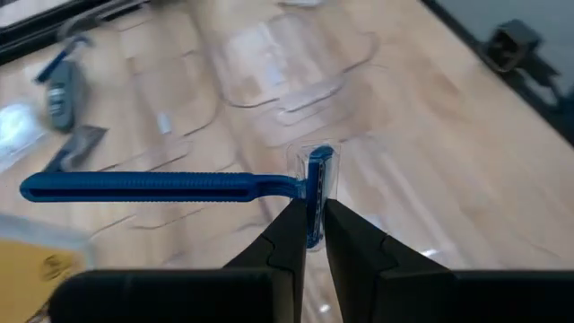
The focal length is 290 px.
Note to self: check how much farther the spot at pixel (352,55) is from the camera than the thin blue razor seen at (171,185). (Unit: inches)

12.6 inches

the camera and the spot at pixel (451,100) less than 9.2 inches apart?

no

How far off is the spot at pixel (297,223) from whoever took this picture, in inches?

3.2 inches

